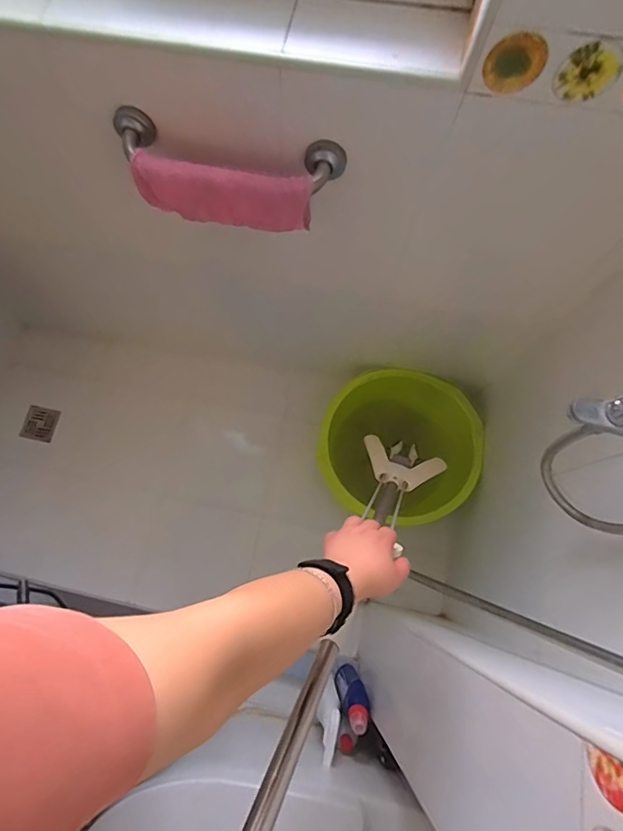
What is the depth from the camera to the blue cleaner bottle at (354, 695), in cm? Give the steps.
Edge pixels: (343, 663), (364, 735)
Actual size parallel to the image plane ~ 16.6 cm
Size in pixels = sqrt((364 - 343)**2 + (735 - 663)**2) = 75 px
Focal length ~ 460 px
Depth = focal length * actual size / size in pixels = 460 * 16.6 / 75 = 101.8 cm
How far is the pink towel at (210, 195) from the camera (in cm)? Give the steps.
Edge pixels: (133, 178), (310, 207)
Actual size parallel to the image plane ~ 25.8 cm
Size in pixels = sqrt((310 - 133)**2 + (207 - 178)**2) = 179 px
Depth = focal length * actual size / size in pixels = 460 * 25.8 / 179 = 66.3 cm
